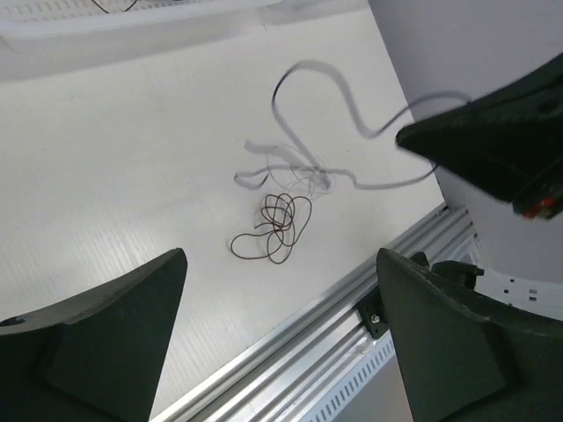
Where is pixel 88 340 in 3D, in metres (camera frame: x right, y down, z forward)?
(-0.042, 0.028, 0.079)

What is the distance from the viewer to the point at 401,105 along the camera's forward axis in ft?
2.280

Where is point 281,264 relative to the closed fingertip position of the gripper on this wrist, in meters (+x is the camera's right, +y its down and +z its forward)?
(0.012, 0.046, 0.339)

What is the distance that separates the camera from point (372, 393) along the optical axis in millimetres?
556

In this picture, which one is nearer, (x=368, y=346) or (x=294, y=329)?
(x=294, y=329)

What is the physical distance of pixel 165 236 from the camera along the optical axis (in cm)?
41.4

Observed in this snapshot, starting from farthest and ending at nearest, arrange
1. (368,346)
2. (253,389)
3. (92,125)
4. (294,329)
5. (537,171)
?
1. (368,346)
2. (294,329)
3. (253,389)
4. (92,125)
5. (537,171)

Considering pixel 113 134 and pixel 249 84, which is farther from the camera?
pixel 249 84

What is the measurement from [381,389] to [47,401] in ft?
1.969

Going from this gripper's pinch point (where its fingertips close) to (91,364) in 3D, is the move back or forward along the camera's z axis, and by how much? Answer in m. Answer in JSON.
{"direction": "back", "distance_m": 0.069}

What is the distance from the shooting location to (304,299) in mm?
503

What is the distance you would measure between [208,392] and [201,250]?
0.564 feet

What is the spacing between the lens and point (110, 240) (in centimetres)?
38.3

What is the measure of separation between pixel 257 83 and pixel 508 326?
1.665 ft

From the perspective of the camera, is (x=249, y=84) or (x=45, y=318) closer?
(x=45, y=318)

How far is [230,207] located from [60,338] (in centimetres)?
39.4

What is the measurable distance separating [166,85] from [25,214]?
0.222m

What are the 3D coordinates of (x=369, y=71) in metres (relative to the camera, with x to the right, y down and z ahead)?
(0.186, -0.287, 0.658)

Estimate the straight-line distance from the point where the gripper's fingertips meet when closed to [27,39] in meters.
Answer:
0.286

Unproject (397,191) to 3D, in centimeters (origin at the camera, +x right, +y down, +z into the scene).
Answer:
(23.1, -5.3, 63.7)

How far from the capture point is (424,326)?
0.100m

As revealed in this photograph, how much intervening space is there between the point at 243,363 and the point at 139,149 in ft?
0.973

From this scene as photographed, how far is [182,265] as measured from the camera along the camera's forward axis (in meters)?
0.149

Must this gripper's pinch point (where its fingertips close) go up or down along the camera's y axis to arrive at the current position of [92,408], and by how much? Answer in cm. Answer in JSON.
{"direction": "down", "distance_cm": 2.7}

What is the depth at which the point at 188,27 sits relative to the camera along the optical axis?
466 mm

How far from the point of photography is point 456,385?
0.081m

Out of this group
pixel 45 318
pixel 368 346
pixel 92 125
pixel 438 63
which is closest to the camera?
pixel 45 318
